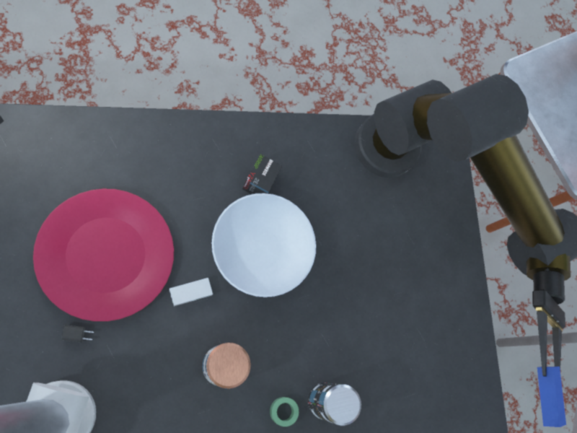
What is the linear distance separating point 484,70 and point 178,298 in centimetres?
158.7

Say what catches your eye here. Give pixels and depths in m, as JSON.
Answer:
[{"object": "can", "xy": [335, 403], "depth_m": 0.975}, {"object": "block", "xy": [552, 397], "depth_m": 1.037}]

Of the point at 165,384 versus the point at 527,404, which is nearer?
the point at 165,384

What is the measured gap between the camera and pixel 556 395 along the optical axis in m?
1.034

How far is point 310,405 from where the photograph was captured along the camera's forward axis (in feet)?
3.487

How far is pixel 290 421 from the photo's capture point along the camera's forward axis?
3.453 ft

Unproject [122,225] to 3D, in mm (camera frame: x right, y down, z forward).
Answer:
(-313, 17, 1091)

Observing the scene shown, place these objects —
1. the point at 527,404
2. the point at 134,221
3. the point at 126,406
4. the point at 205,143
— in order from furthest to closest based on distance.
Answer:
the point at 527,404
the point at 205,143
the point at 134,221
the point at 126,406

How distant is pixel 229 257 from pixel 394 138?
38.5cm

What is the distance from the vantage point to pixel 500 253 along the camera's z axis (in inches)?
77.82

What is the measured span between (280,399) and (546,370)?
483 mm

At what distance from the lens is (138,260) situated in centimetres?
108.1

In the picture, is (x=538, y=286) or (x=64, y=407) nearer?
(x=64, y=407)

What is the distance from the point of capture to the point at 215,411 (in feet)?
3.438

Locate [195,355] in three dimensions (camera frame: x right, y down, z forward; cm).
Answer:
(-17.2, 25.5, 106.5)

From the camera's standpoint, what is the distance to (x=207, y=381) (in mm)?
1058

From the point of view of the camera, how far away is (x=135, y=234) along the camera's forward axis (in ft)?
3.583

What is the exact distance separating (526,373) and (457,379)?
87.5cm
